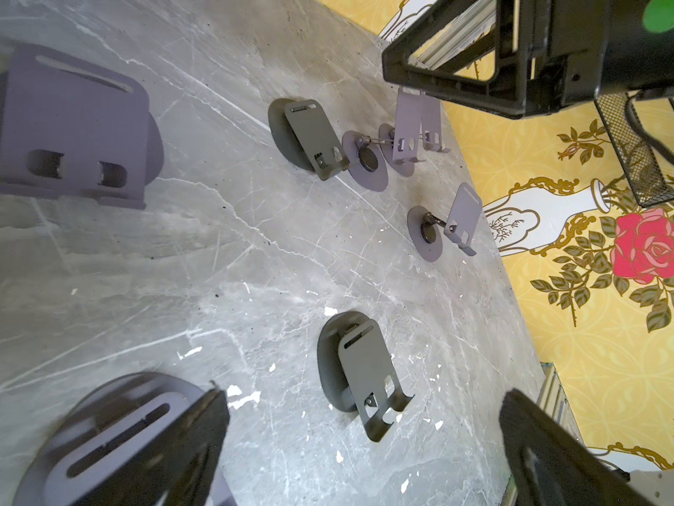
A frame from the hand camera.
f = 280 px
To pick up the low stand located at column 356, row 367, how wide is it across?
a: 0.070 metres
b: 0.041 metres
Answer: a
